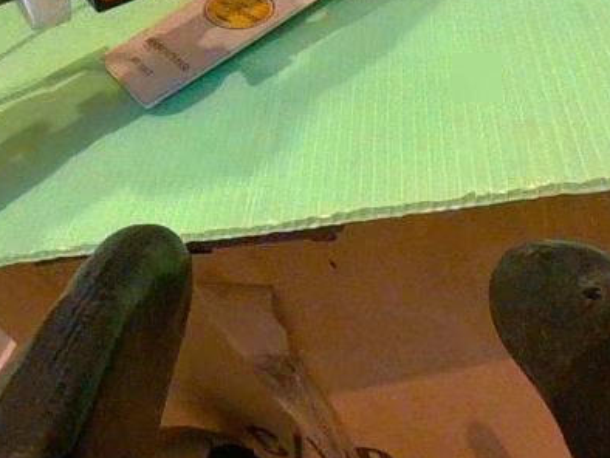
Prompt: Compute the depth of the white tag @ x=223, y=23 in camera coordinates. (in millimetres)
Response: 220 millimetres

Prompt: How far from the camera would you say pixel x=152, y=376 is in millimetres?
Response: 84 millimetres

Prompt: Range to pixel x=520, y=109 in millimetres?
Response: 151 millimetres

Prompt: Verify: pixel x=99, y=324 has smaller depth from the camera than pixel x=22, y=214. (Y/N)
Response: Y

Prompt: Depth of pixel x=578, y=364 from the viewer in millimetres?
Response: 82 millimetres

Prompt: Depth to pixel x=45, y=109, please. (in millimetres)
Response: 230 millimetres

